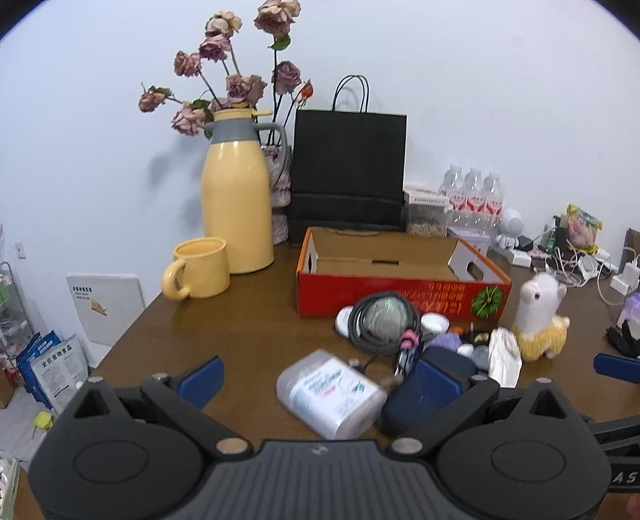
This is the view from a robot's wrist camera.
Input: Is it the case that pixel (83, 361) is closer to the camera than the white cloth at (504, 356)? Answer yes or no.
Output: No.
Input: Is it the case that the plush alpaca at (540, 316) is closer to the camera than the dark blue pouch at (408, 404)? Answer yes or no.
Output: No.
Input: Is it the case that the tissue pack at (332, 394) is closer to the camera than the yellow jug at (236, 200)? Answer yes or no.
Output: Yes.
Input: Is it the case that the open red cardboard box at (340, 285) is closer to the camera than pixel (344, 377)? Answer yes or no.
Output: No.
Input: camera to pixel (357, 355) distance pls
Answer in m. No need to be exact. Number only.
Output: 0.36
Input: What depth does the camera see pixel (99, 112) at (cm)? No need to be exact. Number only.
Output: 64
